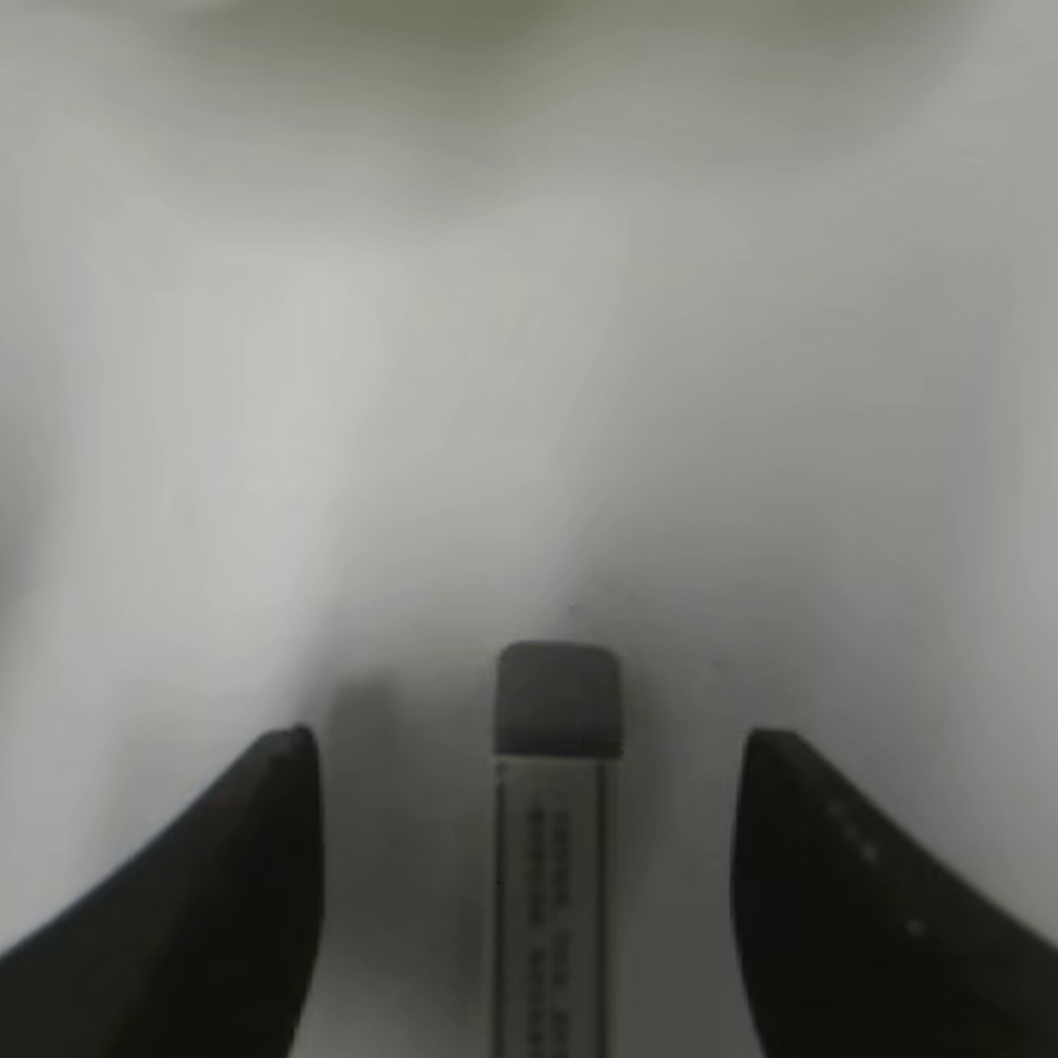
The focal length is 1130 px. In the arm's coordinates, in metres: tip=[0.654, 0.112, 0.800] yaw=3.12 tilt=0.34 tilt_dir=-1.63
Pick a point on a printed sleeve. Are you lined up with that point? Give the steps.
Printed sleeve: at (556, 887)
Going straight down, the gripper lands at: (522, 814)
Offset right in the image ≈ 0.004 m
Offset up in the image ≈ -0.009 m
Image right, in the arm's axes = (cos(yaw), sin(yaw)) = (cos(3.12), sin(3.12)) = (-1.000, 0.022)
Image up, in the arm's axes = (-sin(yaw), cos(yaw)) = (-0.022, -1.000)
Move = offset right · image right + offset up · image up = 0.004 · (-1.000, 0.022) + (-0.009) · (-0.022, -1.000) = (-0.004, 0.009) m
Goal = tip + move = (0.654, 0.112) + (-0.004, 0.009) = (0.650, 0.121) m
Length of the move = √((-0.004)² + 0.009²) = 0.010 m
Lined up (within 0.02 m)? 0.010 < 0.02, so yes
